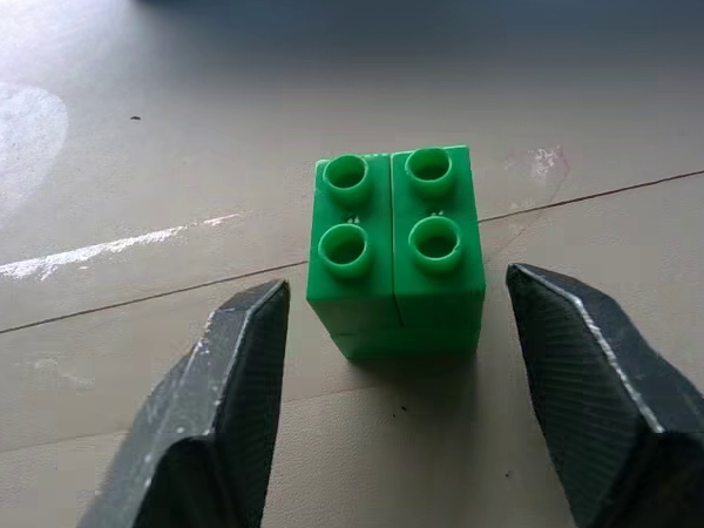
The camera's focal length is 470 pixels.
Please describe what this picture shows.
The picture shows green toy building bricks placed together on a pale, scuffed surface, with two dark gripper fingers positioned on either side in the foreground.
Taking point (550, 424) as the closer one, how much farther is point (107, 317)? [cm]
approx. 5.1 cm
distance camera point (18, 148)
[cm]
approx. 18.2 cm
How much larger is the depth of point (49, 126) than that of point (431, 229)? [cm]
approx. 9.8 cm
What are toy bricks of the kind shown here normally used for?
Building toy structures during play.
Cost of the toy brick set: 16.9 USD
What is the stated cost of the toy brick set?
16.9 USD
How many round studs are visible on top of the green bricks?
There are four round studs visible.
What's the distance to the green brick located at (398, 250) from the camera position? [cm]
approx. 8.8 cm
